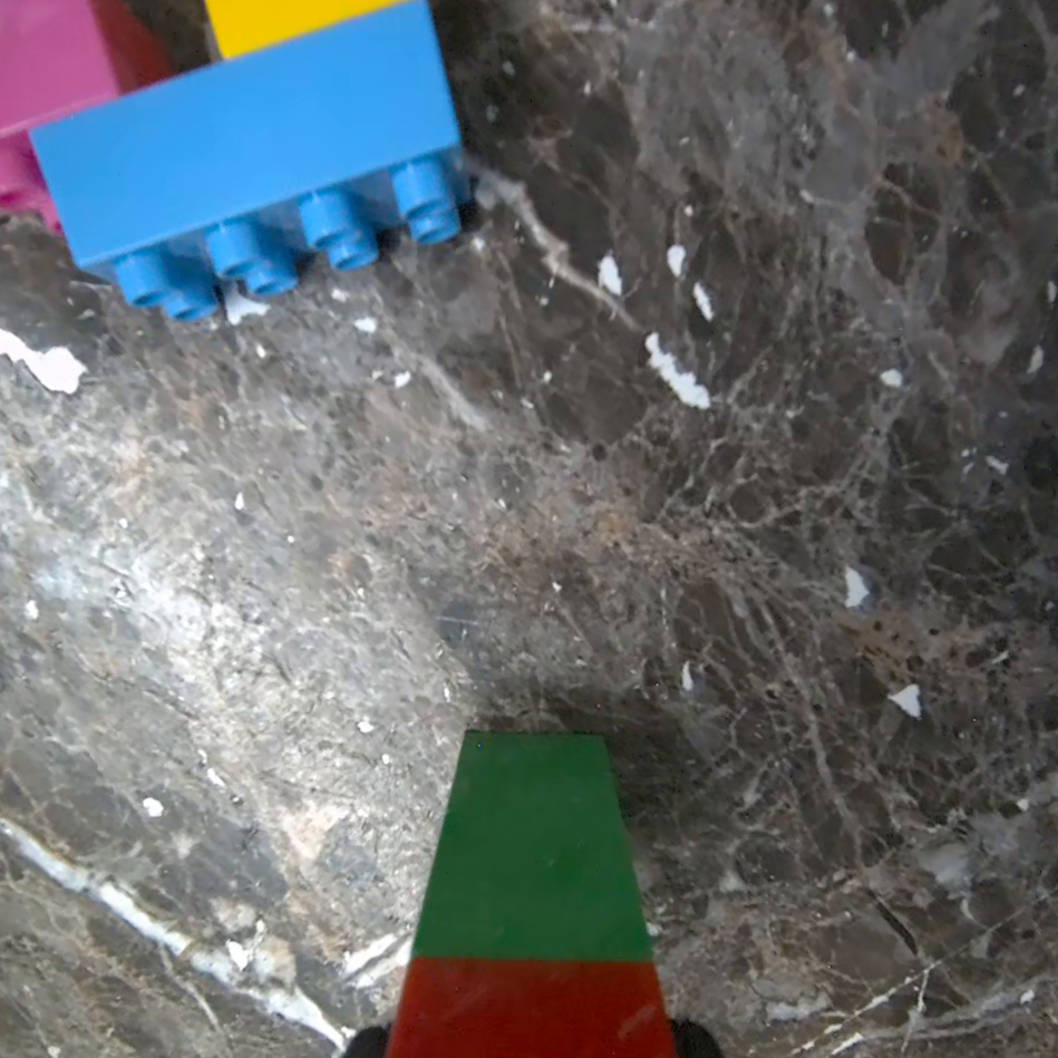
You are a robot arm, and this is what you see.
One person says the pink brick seen at column 19, row 46 is left of the blue brick seen at column 250, row 166 in the camera view; another says right. Which word did the correct person use: left or right? left
Is the list [the blue brick seen at column 250, row 166, the green brick seen at column 532, row 891] already sorted by image x from smallest to largest, with x growing rightward? yes
If someone accidentally deleted half the image and the pink brick seen at column 19, row 46 vanished, which half went, left or right? left
